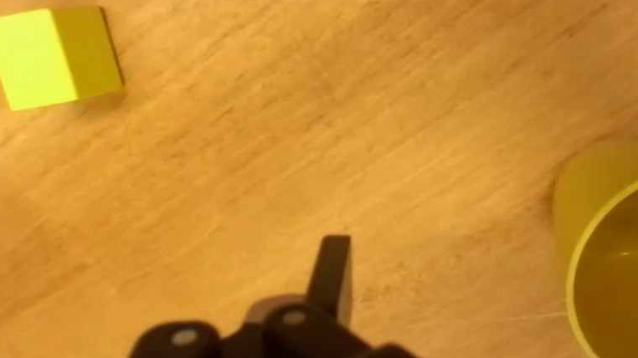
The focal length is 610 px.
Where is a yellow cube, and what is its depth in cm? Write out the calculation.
Position in the image: (51, 48)
Opposite edges: (43, 9), (61, 102)
Span in pixels = √((61 − 43)² + (102 − 9)²) = 95 px
Actual span ≈ 3.4 cm
Depth = focal length × actual span ÷ span in pixels = 610 × 3.4 ÷ 95 = 21.8 cm
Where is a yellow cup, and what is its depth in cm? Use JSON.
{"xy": [625, 227], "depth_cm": 26.2}
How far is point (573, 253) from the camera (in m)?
0.179
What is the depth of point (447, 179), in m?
0.263
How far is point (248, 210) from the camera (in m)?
0.272
